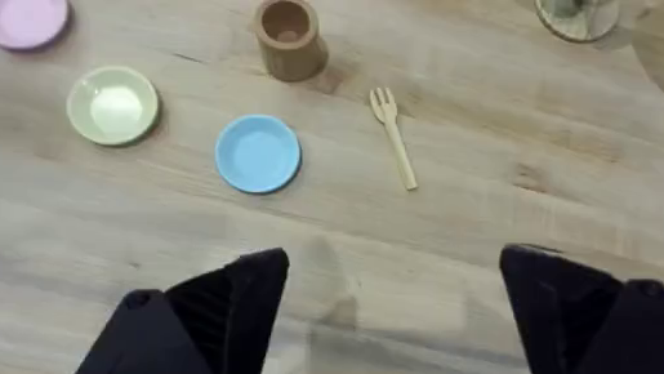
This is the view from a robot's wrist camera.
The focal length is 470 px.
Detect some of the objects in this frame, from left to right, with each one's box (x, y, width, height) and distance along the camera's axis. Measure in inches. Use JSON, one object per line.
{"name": "pale green plate", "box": [67, 66, 93, 80], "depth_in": 17.7}
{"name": "blue plate", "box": [215, 115, 87, 78], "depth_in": 18.0}
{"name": "wooden cup", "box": [255, 0, 72, 81], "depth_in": 18.1}
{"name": "wooden fork", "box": [370, 88, 48, 103], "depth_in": 19.1}

